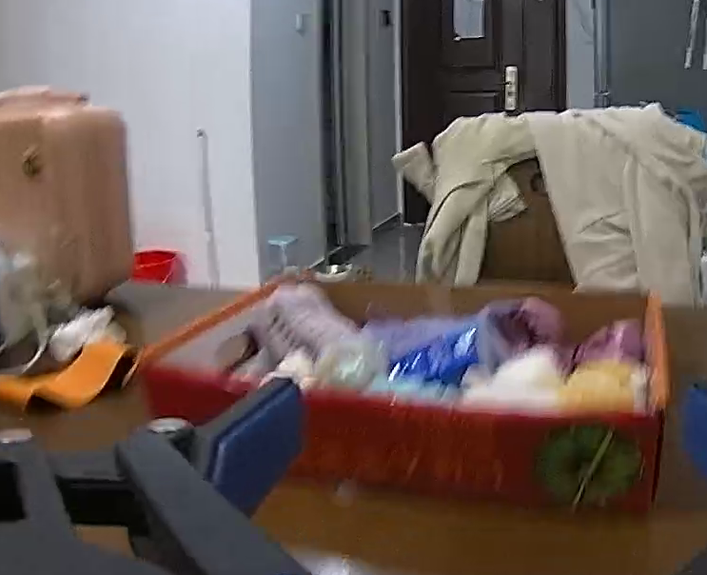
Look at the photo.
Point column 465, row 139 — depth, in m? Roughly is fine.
1.3 m
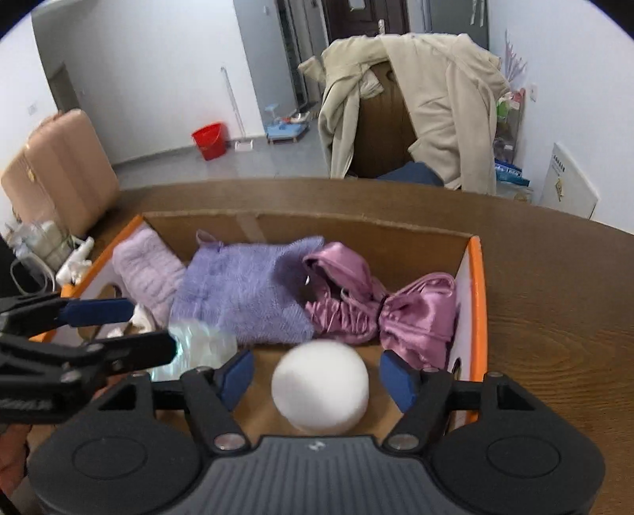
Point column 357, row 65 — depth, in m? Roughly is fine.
0.6 m
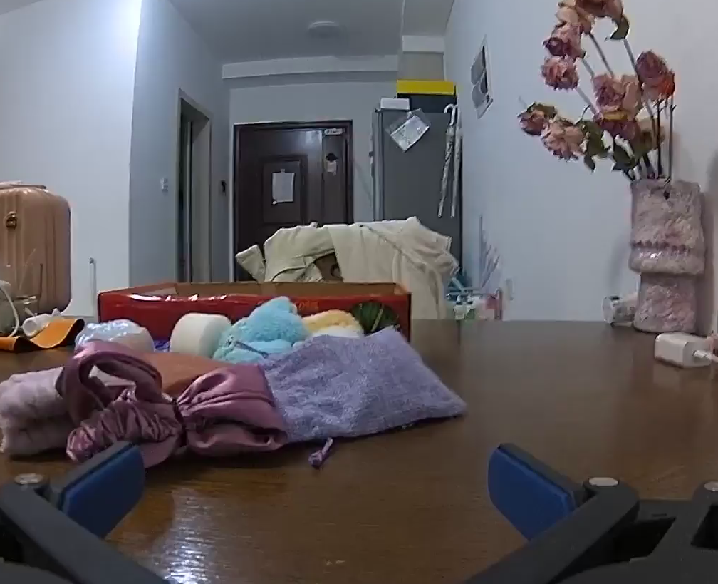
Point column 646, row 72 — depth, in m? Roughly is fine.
0.6 m
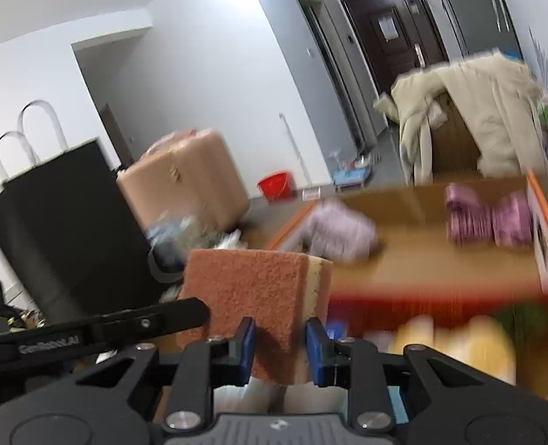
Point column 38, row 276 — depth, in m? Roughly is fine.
0.4 m
